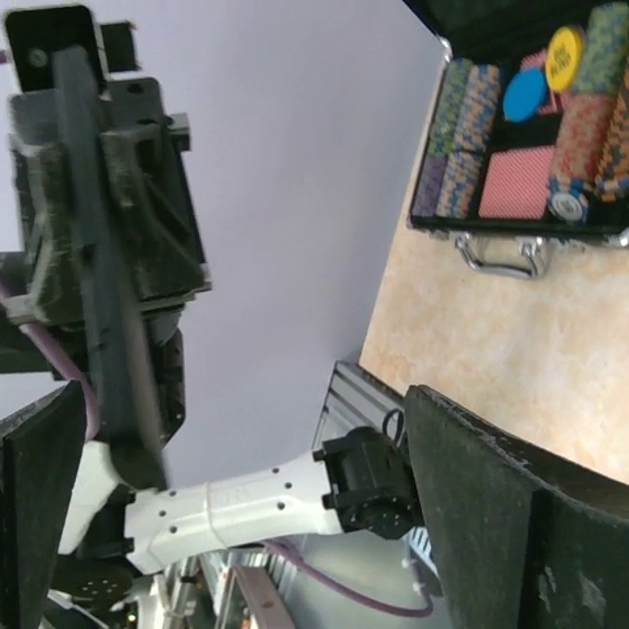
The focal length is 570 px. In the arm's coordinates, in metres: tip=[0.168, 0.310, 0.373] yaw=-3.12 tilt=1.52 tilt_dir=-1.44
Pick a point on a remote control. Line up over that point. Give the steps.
Remote control: pixel (113, 315)
Where the gripper would land: (244, 396)
Gap right in the image ≈ 0.013 m (as if seen from straight overhead; perspective puts the point's pixel left of the landing spot)
Gap up in the image ≈ 0.008 m
Image right, in the arm's axes = (cos(yaw), sin(yaw)) = (cos(-3.12), sin(-3.12)) = (-1.000, -0.022)
Image up, in the arm's axes = (-sin(yaw), cos(yaw)) = (0.022, -1.000)
Move = gap right × image right + gap up × image up = 0.013 × (-1.000, -0.022) + 0.008 × (0.022, -1.000) = (-0.013, -0.008) m
New position = tip + move = (0.168, 0.310) + (-0.013, -0.008) = (0.155, 0.302) m
Distance to move = √((-0.013)² + (-0.008)²) = 0.015 m
Lined up before moving (within 0.02 m)? 0.015 < 0.02, so yes
